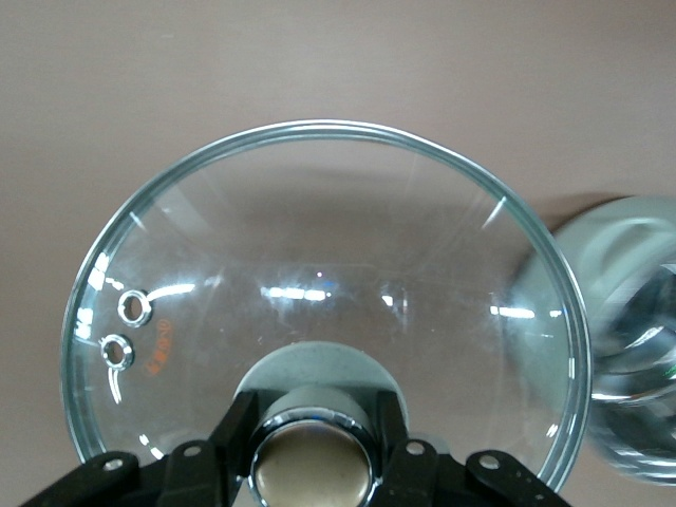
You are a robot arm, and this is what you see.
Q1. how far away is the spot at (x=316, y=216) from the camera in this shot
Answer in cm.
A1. 34 centimetres.

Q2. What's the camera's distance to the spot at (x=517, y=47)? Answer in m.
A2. 0.37 metres.

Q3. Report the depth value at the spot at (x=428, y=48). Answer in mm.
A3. 367 millimetres.

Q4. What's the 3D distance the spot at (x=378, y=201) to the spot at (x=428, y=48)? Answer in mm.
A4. 153 millimetres.

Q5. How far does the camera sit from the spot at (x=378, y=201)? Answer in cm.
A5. 34 centimetres.

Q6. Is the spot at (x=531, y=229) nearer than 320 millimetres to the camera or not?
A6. Yes.

